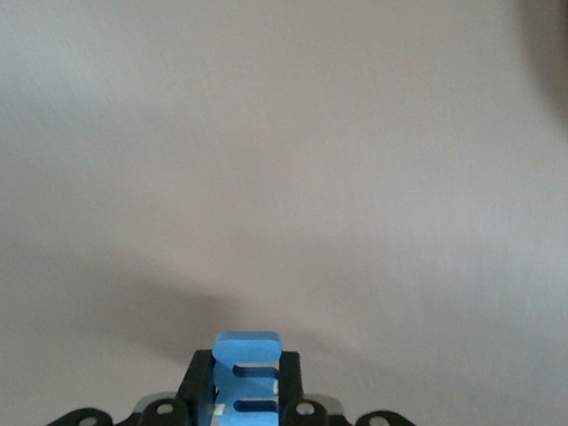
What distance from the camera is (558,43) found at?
0.656ft

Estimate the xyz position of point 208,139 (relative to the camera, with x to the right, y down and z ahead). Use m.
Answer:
(-0.033, -0.032, 0.191)

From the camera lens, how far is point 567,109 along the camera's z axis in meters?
0.202

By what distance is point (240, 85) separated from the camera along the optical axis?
0.625ft

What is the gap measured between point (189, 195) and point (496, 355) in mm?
165

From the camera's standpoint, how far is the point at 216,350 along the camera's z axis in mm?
144

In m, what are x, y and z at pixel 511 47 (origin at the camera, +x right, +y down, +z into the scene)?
(0.103, -0.075, 0.198)

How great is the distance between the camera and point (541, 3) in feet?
0.650

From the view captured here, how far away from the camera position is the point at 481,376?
0.684 ft

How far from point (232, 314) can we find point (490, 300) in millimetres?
123

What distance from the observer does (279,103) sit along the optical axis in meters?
0.192

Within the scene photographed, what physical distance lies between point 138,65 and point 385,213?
127mm

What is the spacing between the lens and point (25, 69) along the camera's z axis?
0.600ft

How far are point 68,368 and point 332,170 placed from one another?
0.152m

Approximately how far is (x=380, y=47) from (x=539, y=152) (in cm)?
8.9

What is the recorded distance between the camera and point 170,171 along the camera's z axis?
19.0 centimetres

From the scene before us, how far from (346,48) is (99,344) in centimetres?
17.4

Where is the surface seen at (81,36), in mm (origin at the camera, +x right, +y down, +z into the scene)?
(-87, -76, 184)
